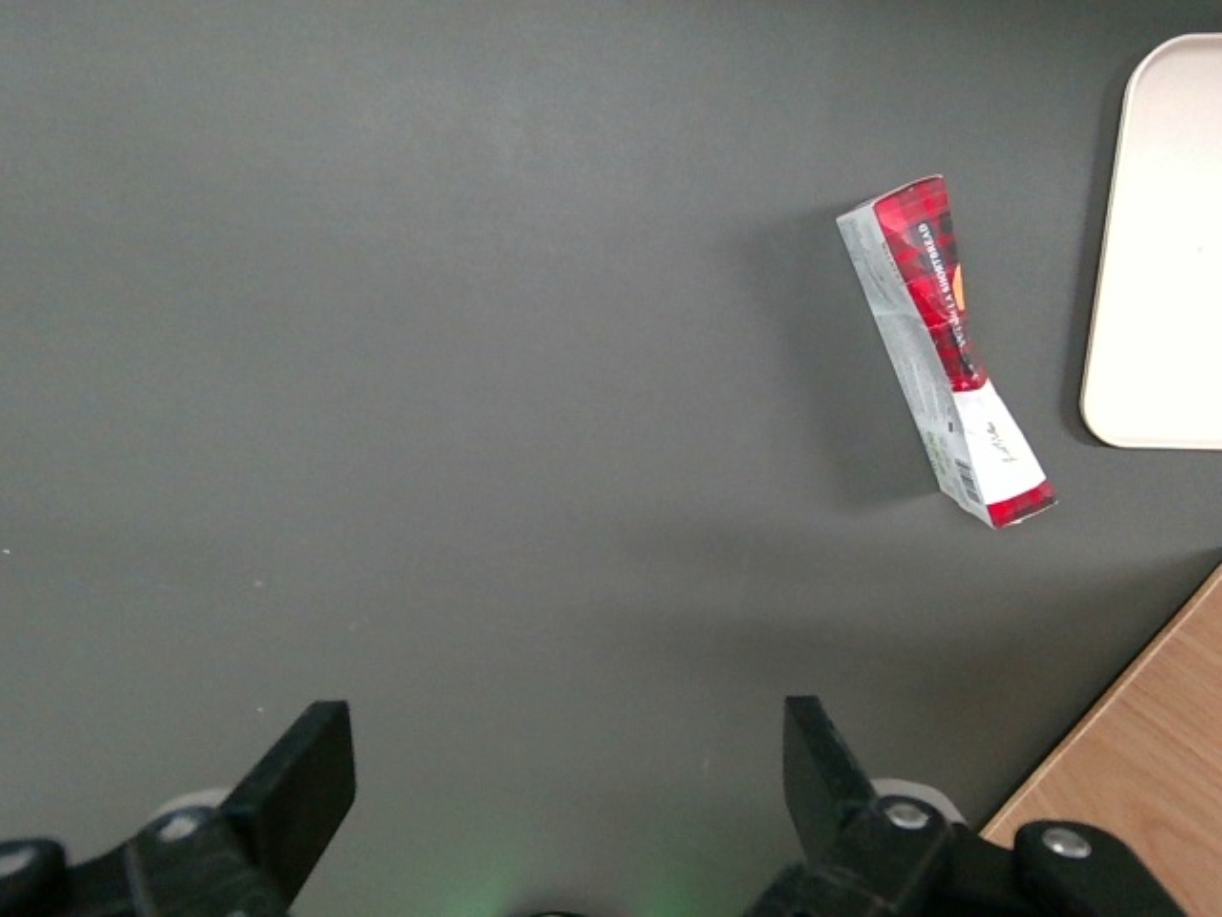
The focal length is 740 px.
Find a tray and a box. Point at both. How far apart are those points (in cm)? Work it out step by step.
Tray: pixel (1169, 249), depth: about 50.1 cm
Box: pixel (946, 350), depth: about 42.4 cm
Gap across the image: about 20.4 cm
Depth gap = 50.1 - 42.4 = 7.7 cm
Distance = sqrt(gap across the image^2 + depth gap^2) = sqrt(20.4^2 + 7.7^2) = 21.8 cm
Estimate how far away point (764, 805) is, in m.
0.610
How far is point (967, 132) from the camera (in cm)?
49.5
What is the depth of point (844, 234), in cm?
50.4
